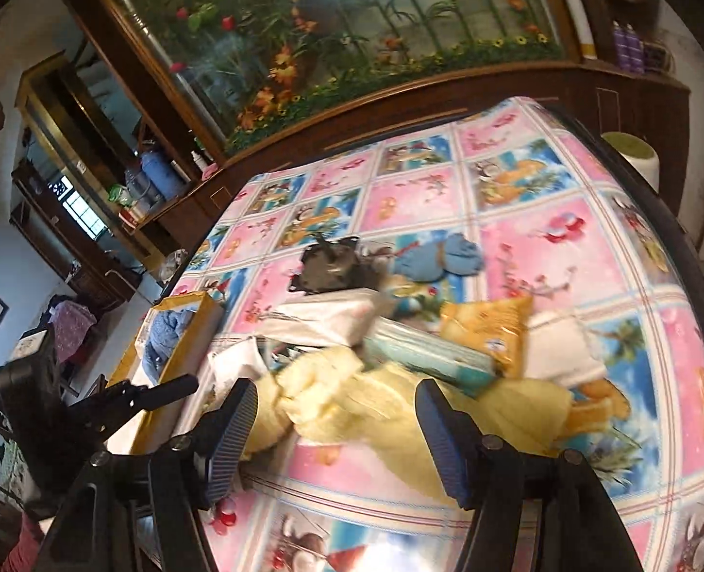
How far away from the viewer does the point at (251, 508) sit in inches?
7.3 in

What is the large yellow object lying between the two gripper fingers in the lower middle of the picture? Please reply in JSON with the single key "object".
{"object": "yellow cloth"}

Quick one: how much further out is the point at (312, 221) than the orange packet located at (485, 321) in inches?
10.5 in

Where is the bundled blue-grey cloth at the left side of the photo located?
In the open box

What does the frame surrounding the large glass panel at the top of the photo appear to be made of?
The frame appears to be made of brown wood.

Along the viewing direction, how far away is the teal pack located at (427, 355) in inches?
6.2 in

